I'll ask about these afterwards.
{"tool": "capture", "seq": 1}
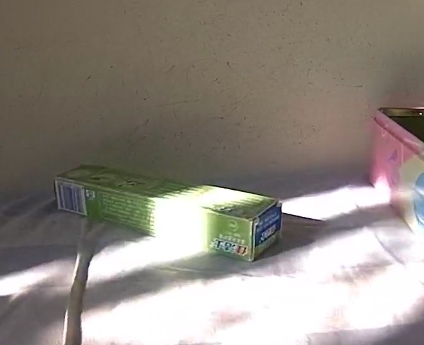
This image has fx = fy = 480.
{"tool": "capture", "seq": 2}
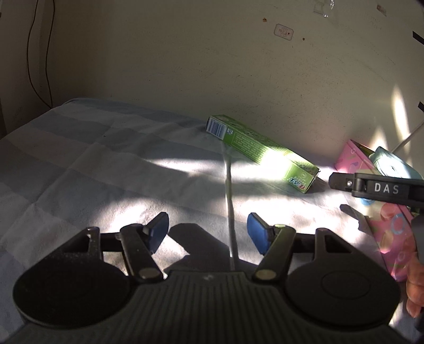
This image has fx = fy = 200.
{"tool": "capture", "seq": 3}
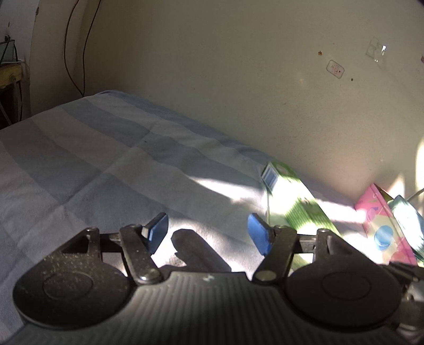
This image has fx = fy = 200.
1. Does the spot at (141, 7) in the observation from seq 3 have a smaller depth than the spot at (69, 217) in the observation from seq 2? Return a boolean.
false
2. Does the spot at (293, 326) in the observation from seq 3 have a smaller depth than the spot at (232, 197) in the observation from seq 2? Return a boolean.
true
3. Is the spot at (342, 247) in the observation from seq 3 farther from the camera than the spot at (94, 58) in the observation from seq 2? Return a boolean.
false
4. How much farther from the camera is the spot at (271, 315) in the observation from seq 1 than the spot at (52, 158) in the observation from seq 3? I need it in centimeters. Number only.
8.2
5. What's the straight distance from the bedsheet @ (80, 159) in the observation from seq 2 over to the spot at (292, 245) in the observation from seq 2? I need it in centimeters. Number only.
23.8
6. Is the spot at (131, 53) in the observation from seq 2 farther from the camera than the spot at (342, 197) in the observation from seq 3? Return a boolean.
false
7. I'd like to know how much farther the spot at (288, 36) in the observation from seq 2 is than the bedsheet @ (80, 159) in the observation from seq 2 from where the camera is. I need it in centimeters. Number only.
6.2
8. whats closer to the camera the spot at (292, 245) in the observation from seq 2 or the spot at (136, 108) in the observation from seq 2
spot at (292, 245) in the observation from seq 2
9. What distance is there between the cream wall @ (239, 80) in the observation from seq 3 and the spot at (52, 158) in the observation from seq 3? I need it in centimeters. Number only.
31.7
